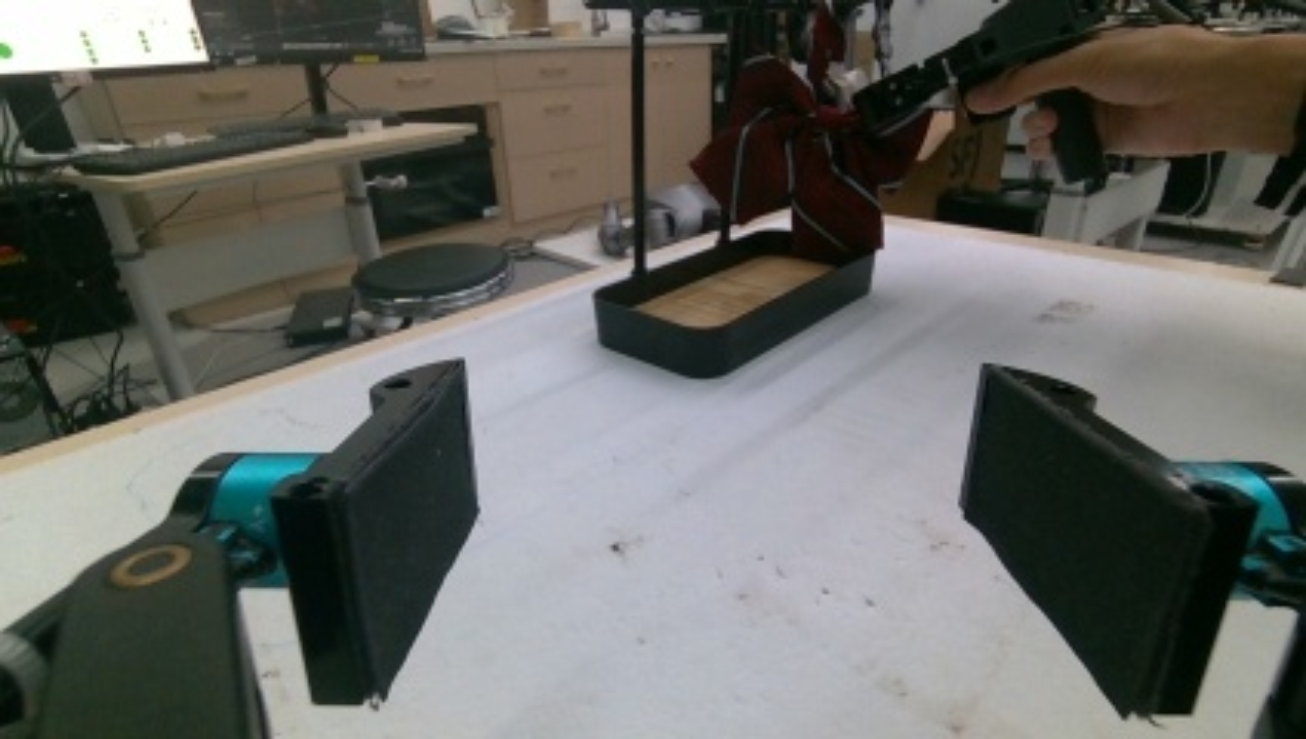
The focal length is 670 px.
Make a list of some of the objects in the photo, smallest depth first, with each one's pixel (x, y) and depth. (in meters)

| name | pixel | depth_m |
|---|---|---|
| wooden desk | [780, 546] | 0.242 |
| black rack stand | [623, 321] | 0.384 |
| black keyboard | [133, 161] | 1.167 |
| black round stool | [438, 278] | 1.270 |
| wooden desk | [158, 284] | 1.537 |
| black keyboard | [331, 118] | 1.642 |
| wooden drawer cabinet | [223, 201] | 1.828 |
| wooden drawer cabinet | [226, 93] | 2.059 |
| wooden drawer cabinet | [445, 81] | 2.495 |
| wooden drawer cabinet | [546, 69] | 2.774 |
| wooden drawer cabinet | [537, 121] | 2.821 |
| wooden drawer cabinet | [540, 186] | 2.919 |

